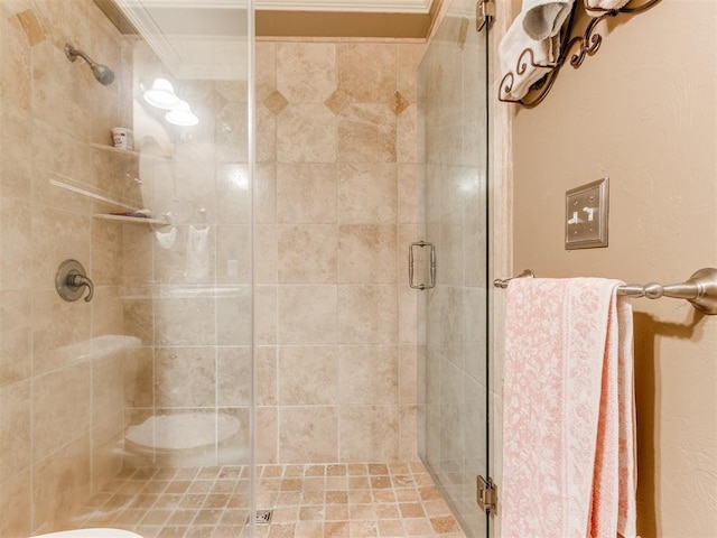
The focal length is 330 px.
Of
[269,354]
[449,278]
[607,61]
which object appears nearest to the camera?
[607,61]

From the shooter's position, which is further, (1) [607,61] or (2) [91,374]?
(2) [91,374]

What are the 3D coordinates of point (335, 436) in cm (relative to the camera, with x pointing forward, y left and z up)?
(179, 12, -89)

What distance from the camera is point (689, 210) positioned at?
48 cm

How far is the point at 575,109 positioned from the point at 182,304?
1310 millimetres

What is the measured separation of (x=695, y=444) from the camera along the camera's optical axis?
0.48 metres

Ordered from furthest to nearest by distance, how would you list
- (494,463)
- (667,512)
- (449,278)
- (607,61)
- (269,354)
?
1. (269,354)
2. (449,278)
3. (494,463)
4. (607,61)
5. (667,512)

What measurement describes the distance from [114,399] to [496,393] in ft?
4.35

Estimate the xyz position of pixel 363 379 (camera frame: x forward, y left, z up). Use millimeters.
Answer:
(1810, -27, -597)

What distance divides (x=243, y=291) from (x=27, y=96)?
0.88 meters

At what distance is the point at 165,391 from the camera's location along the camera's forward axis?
125 centimetres

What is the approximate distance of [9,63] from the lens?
3.20ft

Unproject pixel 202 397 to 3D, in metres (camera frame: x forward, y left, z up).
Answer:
(1.21, 0.57, -0.46)

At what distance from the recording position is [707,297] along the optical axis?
1.44ft

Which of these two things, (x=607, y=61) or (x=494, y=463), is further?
(x=494, y=463)

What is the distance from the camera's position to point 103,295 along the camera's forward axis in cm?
119

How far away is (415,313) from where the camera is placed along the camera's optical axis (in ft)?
6.01

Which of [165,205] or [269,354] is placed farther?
[269,354]

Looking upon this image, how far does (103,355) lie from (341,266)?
42.2 inches

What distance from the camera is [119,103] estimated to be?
1.22m

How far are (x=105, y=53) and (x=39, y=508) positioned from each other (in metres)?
1.50

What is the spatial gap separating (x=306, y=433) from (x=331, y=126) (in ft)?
5.41

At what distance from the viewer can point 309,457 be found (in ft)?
5.82
